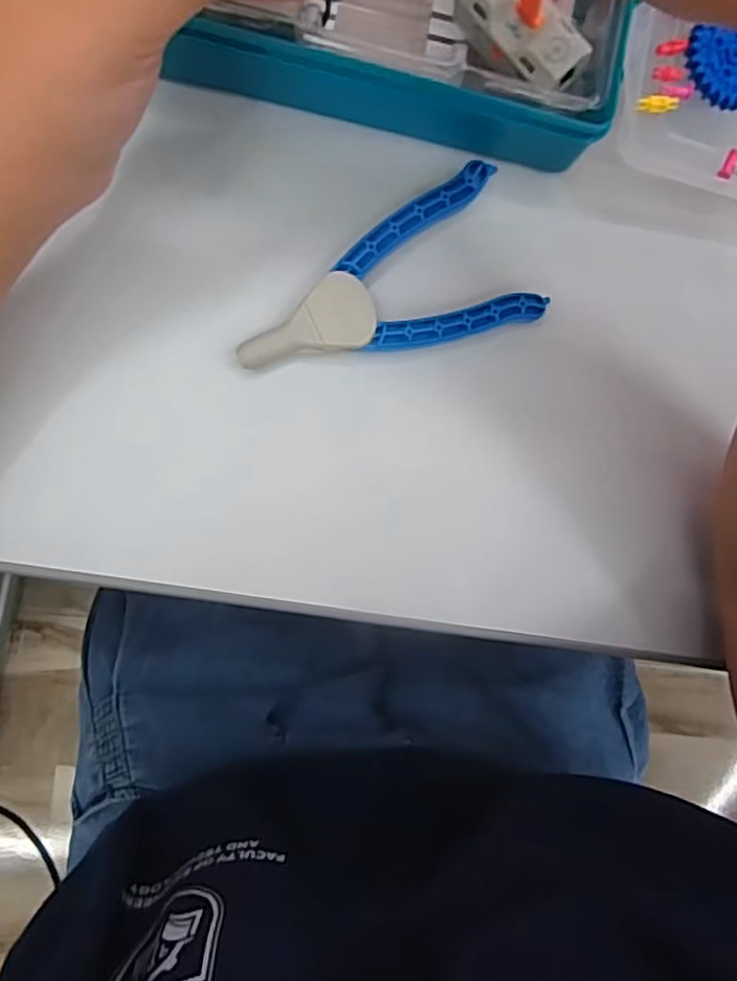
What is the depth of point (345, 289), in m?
0.263
